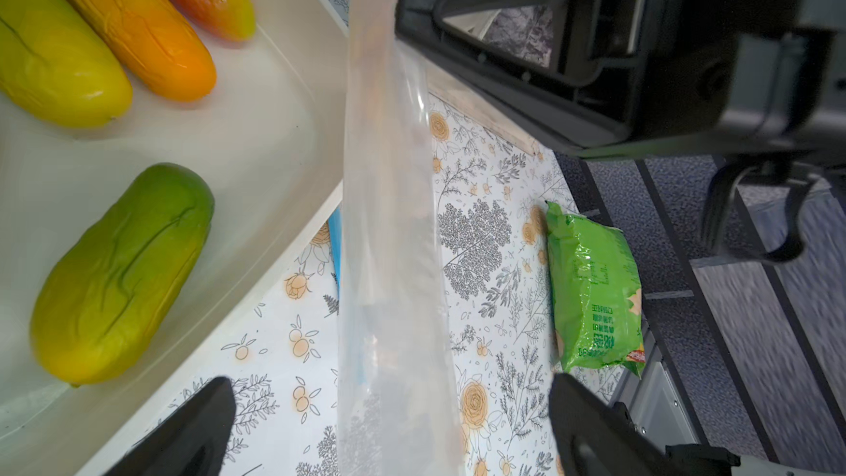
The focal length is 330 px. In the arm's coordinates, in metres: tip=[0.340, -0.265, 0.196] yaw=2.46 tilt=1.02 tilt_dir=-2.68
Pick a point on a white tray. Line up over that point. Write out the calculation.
White tray: pixel (10, 430)
Spot straight below the gripper: (248, 372)
Offset right in the picture ≈ -0.110 m
Offset up in the picture ≈ -0.021 m
Picture right, in the arm's axes = (cos(yaw), sin(yaw)) = (cos(2.46), sin(2.46)) = (-0.777, 0.630)
Picture up, in the arm's axes = (-sin(yaw), cos(yaw)) = (-0.630, -0.777)
Move = offset right × picture right + offset up × picture up = -0.110 × (-0.777, 0.630) + (-0.021) × (-0.630, -0.777) = (0.099, -0.053) m
Target = tip + move = (0.340, -0.265) + (0.099, -0.053) = (0.439, -0.318) m
Length of the move = √(0.099² + (-0.053)²) = 0.112 m
Lined up before moving (within 0.02 m)? 0.112 ≥ 0.02, so no
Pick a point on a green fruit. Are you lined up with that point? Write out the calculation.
Green fruit: pixel (109, 291)
Spot straight below the gripper: (248, 372)
Offset right in the picture ≈ -0.082 m
Offset up in the picture ≈ 0.036 m
Picture right, in the arm's axes = (cos(yaw), sin(yaw)) = (cos(2.46), sin(2.46)) = (-0.777, 0.630)
Picture up, in the arm's axes = (-sin(yaw), cos(yaw)) = (-0.630, -0.777)
Move = offset right × picture right + offset up × picture up = -0.082 × (-0.777, 0.630) + 0.036 × (-0.630, -0.777) = (0.041, -0.080) m
Target = tip + move = (0.340, -0.265) + (0.041, -0.080) = (0.381, -0.345) m
Length of the move = √(0.041² + (-0.080)²) = 0.090 m
Lined up (within 0.02 m)? 0.090 ≥ 0.02, so no
